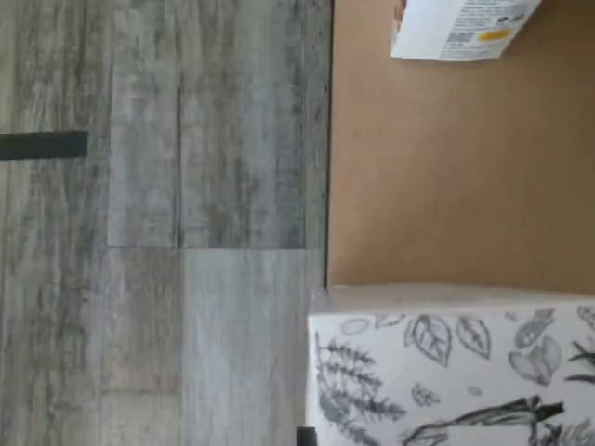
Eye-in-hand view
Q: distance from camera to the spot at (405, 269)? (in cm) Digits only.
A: 29.9
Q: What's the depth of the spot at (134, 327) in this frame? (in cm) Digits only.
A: 37.7
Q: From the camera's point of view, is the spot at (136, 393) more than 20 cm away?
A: Yes
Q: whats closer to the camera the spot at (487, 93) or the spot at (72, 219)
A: spot at (487, 93)
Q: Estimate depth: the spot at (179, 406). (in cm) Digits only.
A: 37.2
